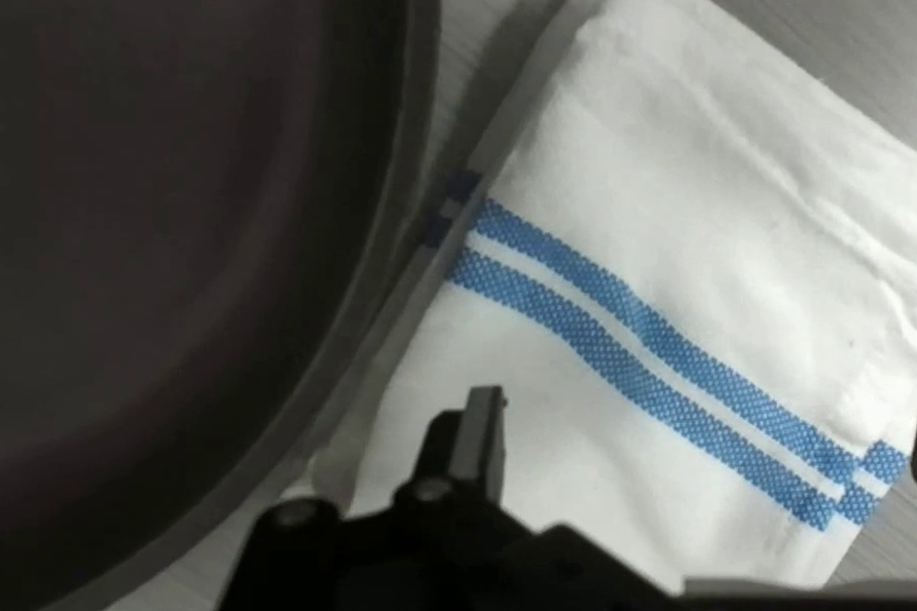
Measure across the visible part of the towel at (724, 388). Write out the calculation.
Real span ≈ 15.8 cm
Edge pixels: (449, 199), (881, 496)
Apparent span = sqrt((881 - 449)^2 + (496 - 199)^2) = 524 px
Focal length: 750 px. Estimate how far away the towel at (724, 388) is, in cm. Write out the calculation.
Depth = focal length * real span / apparent span = 750 * 15.8 / 524 = 22.6 cm
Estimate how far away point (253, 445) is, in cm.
16.8
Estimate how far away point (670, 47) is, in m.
0.205
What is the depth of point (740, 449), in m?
0.224
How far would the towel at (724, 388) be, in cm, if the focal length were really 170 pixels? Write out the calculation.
Depth = focal length * real span / apparent span = 170 * 15.8 / 524 = 5.1 cm
